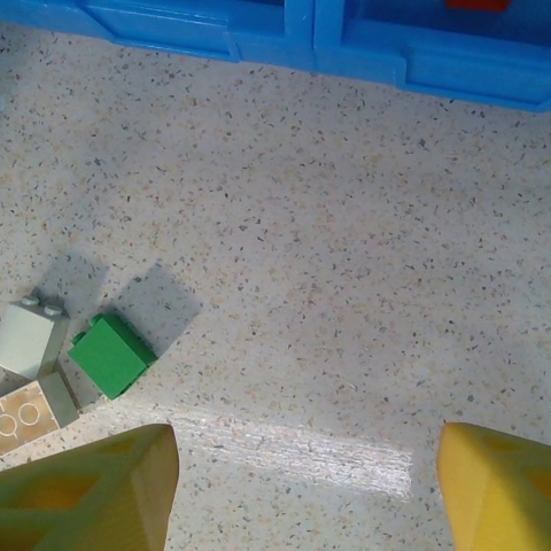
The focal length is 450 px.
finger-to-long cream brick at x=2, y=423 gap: 24.5cm
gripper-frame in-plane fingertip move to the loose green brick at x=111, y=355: 11.0cm to the left, 8.0cm down
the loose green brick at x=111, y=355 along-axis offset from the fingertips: 14.2cm
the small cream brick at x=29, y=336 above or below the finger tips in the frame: above
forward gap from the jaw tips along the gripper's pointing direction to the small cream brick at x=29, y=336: 15.0cm
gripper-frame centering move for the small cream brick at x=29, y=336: 16.1cm to the left, 7.3cm down
